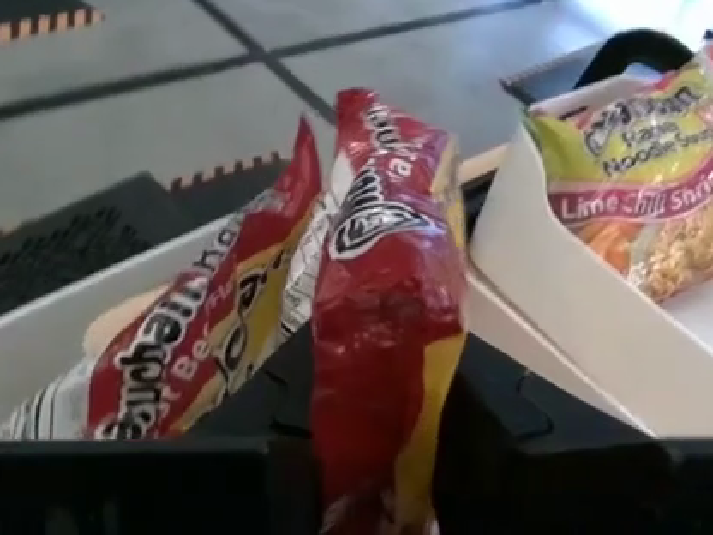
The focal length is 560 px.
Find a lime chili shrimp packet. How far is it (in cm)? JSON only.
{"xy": [640, 156], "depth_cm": 25.3}
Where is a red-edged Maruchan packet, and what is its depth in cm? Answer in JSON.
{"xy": [393, 280], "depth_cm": 6.8}
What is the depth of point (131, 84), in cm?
186.6
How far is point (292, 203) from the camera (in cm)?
13.8
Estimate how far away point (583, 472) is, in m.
0.046
